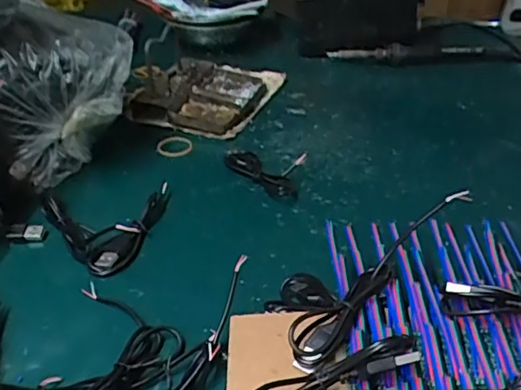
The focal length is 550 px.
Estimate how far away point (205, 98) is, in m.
0.561
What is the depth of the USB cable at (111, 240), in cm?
41.1
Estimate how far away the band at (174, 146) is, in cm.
51.2
